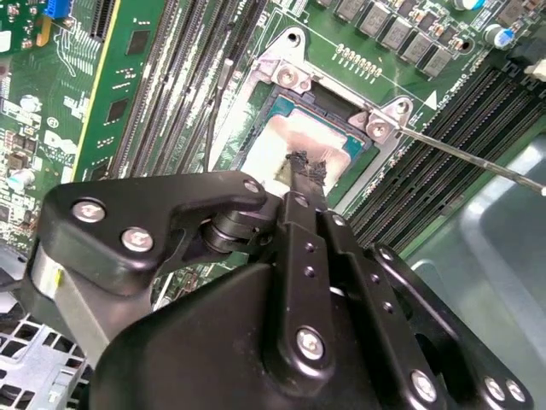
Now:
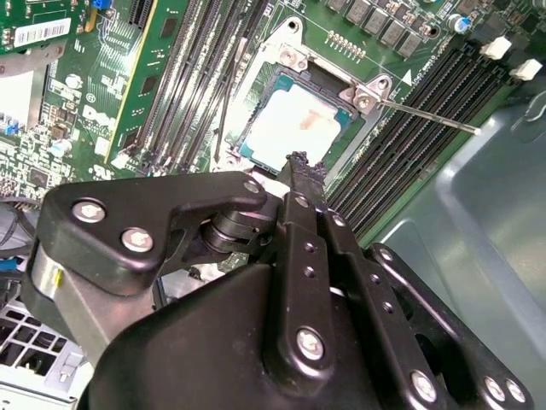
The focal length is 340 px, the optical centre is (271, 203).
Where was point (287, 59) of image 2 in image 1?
[286, 79]
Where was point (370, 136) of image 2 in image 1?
[385, 167]
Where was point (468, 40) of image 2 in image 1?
[512, 58]
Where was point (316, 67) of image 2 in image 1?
[322, 88]
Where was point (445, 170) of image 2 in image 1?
[472, 205]
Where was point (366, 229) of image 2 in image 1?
hidden
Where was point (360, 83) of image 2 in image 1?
[374, 107]
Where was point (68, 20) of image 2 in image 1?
[7, 33]
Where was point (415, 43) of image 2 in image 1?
[443, 60]
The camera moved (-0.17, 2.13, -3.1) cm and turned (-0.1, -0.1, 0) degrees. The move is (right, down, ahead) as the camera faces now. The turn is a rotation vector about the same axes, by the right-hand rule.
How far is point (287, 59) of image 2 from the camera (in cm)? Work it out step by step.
Match in image 1: (286, 79)
Lens distortion: small
With the camera's turn undone = (286, 79) rotated by (0.1, 0.1, 0) degrees = (287, 78)
Parallax in y = 78 - 59 = 19 px
Pixels from centre = 78 - 203 = -125 px
Depth = (focal length · move down - pixels from centre · move ahead) / parallax = (340 · 2.13 - (-125) · (-3.1)) / 19 = (724.2 - 387.5) / 19 = 336.7 / 19 = 17.7 cm
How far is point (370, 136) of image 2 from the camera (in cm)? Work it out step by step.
Match in image 1: (385, 167)
Lens distortion: small
With the camera's turn undone = (385, 167) rotated by (0.1, 0.1, 0) degrees = (386, 166)
Parallax in y = 166 - 136 = 30 px
Pixels from centre = 166 - 203 = -37 px
Depth = (focal length · move down - pixels from centre · move ahead) / parallax = (340 · 2.13 - (-37) · (-3.1)) / 30 = (724.2 - 114.7) / 30 = 609.5 / 30 = 20.3 cm
